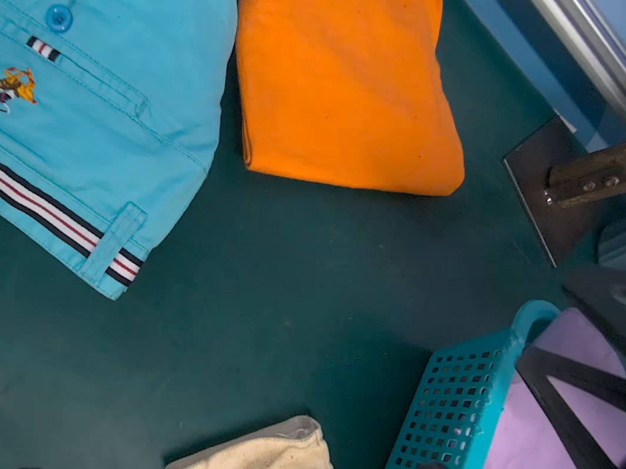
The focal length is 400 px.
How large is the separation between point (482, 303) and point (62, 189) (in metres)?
0.41

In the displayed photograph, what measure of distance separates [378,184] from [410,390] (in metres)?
0.18

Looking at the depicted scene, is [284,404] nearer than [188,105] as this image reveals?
No

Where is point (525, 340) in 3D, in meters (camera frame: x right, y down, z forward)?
(0.141, 0.068, 0.310)

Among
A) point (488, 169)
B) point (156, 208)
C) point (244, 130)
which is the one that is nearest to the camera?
point (156, 208)

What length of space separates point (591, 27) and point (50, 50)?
55.2cm

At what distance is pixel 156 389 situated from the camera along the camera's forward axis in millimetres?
266

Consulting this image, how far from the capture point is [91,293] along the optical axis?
0.25 metres

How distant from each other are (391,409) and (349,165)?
0.20 m

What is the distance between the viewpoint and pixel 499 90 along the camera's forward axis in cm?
52.0

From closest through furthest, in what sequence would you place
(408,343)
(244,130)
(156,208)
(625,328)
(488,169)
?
(625,328), (156,208), (244,130), (408,343), (488,169)

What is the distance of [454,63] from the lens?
1.586 feet

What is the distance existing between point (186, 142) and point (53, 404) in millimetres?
182

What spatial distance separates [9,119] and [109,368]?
6.36 inches

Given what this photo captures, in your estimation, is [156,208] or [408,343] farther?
[408,343]

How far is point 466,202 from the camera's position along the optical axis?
0.46 m

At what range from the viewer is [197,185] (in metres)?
0.25

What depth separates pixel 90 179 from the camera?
0.21 m

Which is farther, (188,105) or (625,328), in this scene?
(188,105)

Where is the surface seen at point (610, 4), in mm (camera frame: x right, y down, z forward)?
(318, -238, 504)

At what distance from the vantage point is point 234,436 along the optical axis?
0.961ft

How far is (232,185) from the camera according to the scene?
0.32m

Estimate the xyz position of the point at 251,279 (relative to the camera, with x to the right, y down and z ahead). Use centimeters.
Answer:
(-5.2, 3.4, 31.4)
